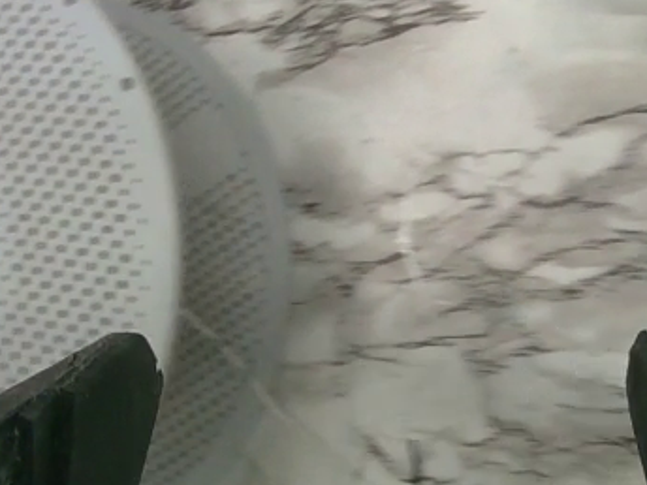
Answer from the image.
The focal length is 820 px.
Prompt: Between point 578,252 and point 215,85, what's closest to the camera?
Response: point 578,252

Prompt: Which of point 8,416 and point 452,326 is at the greater distance from the camera?
Response: point 452,326

Prompt: How far does the camera sit from point 533,438?
Response: 0.230 m

Prompt: I'd like the distance from the camera to point 331,311.
Response: 0.258 m

Prompt: What's the 3D distance point 452,326 to point 8,416?
Response: 0.155 m

